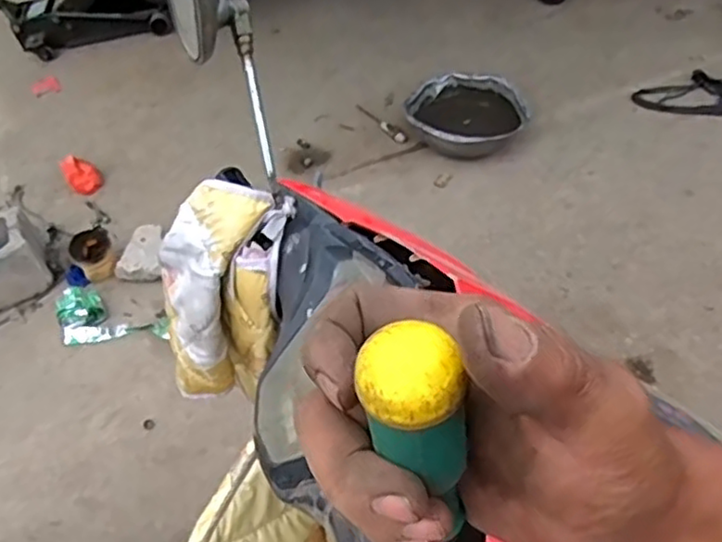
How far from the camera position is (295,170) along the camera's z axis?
1.71m

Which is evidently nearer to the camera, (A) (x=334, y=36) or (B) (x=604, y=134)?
(B) (x=604, y=134)

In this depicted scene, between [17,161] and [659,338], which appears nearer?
[659,338]

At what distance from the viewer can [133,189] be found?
5.704 feet

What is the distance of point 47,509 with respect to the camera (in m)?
1.33

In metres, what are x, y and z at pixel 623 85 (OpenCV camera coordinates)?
(0.613, -0.433, 1.565)

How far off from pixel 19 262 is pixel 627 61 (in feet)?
4.83

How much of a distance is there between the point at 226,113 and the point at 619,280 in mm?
1083

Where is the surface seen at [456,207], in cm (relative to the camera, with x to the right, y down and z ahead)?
(22.6, -15.1, 158.4)

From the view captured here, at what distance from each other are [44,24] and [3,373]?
3.520 ft

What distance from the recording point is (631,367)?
1.34 meters

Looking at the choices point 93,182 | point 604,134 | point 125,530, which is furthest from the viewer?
point 93,182

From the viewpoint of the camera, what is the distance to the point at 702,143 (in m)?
1.46

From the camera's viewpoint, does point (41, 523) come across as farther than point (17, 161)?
No

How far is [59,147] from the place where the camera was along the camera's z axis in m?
1.82

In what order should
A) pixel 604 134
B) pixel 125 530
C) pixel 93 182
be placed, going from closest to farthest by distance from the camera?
1. pixel 125 530
2. pixel 604 134
3. pixel 93 182

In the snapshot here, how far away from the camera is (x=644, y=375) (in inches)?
52.75

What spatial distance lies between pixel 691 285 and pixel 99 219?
4.533ft

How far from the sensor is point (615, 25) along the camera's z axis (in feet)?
5.31

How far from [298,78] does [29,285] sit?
864 millimetres

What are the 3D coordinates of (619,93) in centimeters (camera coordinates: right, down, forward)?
(60.4, -41.5, 156.4)

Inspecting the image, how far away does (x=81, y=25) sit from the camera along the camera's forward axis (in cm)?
197.5

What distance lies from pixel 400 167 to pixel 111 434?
899 millimetres
